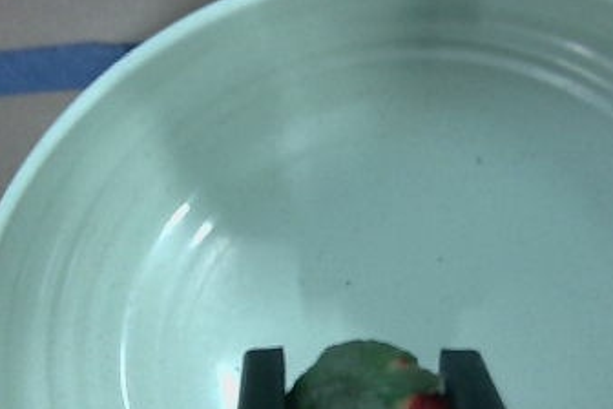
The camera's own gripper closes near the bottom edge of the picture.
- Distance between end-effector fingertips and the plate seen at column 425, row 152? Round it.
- 2 inches
